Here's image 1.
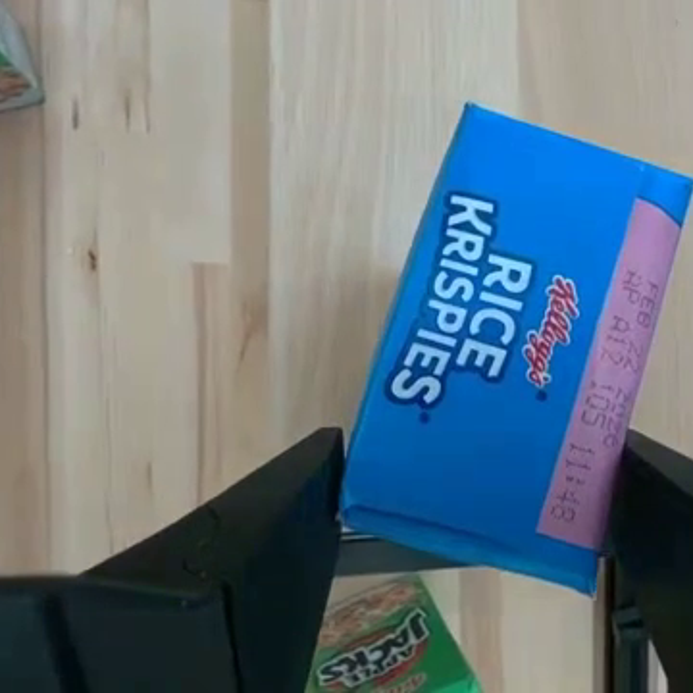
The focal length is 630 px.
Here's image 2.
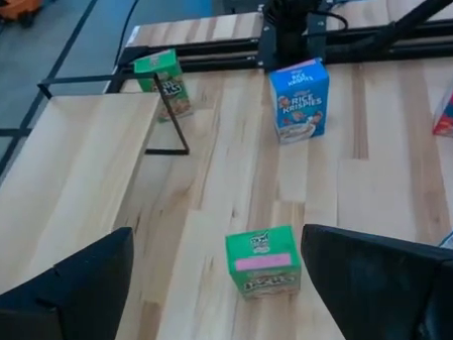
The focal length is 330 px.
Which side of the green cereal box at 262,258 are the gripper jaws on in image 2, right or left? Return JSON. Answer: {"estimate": "left"}
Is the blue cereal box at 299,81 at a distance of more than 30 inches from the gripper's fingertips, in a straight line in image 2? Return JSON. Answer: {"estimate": false}
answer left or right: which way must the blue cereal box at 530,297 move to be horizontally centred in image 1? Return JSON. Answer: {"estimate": "left"}
